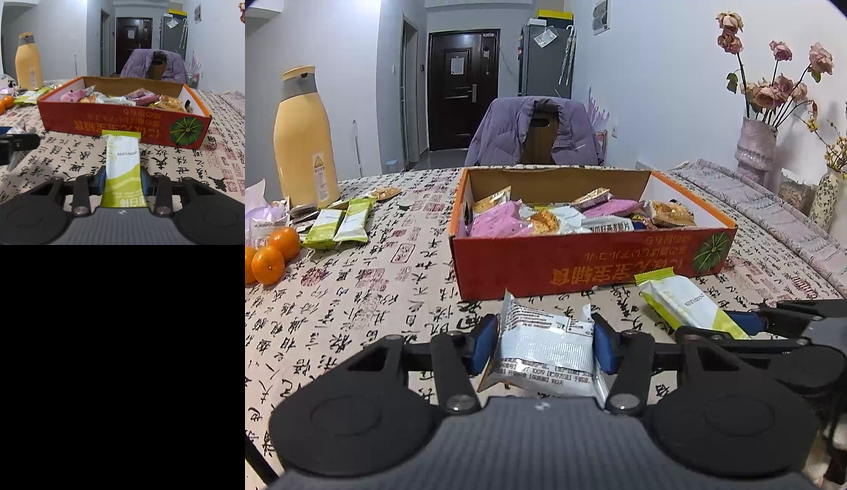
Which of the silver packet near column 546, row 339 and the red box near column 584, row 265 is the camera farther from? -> red box
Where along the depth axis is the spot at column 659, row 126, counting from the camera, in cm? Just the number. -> 135.3
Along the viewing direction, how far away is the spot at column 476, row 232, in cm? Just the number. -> 28.5
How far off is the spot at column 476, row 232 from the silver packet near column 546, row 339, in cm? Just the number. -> 18.4
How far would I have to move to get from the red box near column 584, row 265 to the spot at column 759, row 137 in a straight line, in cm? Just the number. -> 76.2
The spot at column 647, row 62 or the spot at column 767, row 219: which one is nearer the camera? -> spot at column 767, row 219
